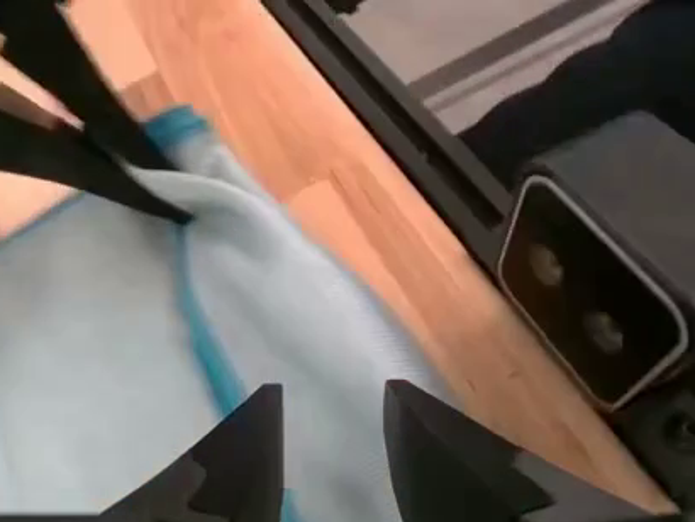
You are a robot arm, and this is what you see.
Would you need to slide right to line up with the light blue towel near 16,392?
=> No.
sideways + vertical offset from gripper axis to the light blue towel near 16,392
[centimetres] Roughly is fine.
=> 10 centimetres to the left, 3 centimetres down.
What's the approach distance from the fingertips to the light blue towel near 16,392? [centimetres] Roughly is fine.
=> 6 centimetres.
